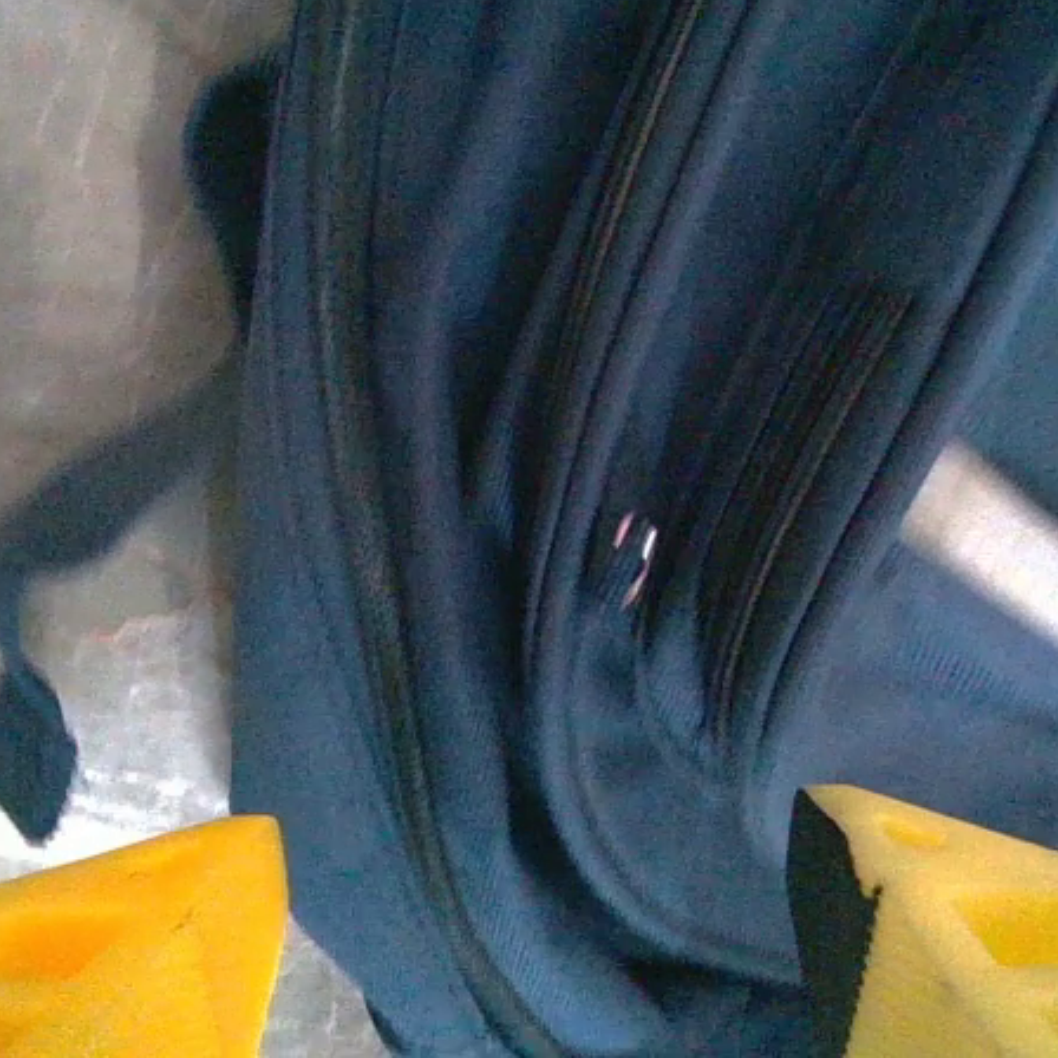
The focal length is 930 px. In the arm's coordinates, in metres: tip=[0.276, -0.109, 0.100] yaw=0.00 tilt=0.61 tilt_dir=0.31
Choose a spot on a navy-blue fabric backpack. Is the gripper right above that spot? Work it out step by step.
Navy-blue fabric backpack: at (641, 242)
Spot straight below the gripper: (347, 662)
Gap right in the image ≈ 0.035 m
Gap up in the image ≈ 0.057 m
Image right, in the arm's axes = (cos(yaw), sin(yaw)) = (cos(0.00), sin(0.00)) = (1.000, 0.000)
Image up, in the arm's axes = (-sin(yaw), cos(yaw)) = (0.000, 1.000)
Move = gap right × image right + gap up × image up = 0.035 × (1.000, 0.000) + 0.057 × (0.000, 1.000) = (0.035, 0.057) m
Target = tip + move = (0.276, -0.109) + (0.035, 0.057) = (0.311, -0.052) m
Distance to move = √(0.035² + 0.057²) = 0.067 m
Lined up (within 0.02 m)? 0.067 ≥ 0.02, so no
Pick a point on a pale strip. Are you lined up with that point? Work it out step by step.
Pale strip: at (971, 520)
Spot straight below the gripper: (347, 662)
Gap right in the image ≈ 0.099 m
Gap up in the image ≈ 0.011 m
Image right, in the arm's axes = (cos(yaw), sin(yaw)) = (cos(0.00), sin(0.00)) = (1.000, 0.000)
Image up, in the arm's axes = (-sin(yaw), cos(yaw)) = (0.000, 1.000)
Move = gap right × image right + gap up × image up = 0.099 × (1.000, 0.000) + 0.011 × (0.000, 1.000) = (0.099, 0.011) m
Target = tip + move = (0.276, -0.109) + (0.099, 0.011) = (0.375, -0.098) m
Distance to move = √(0.099² + 0.011²) = 0.100 m
Lined up (within 0.02 m)? 0.100 ≥ 0.02, so no
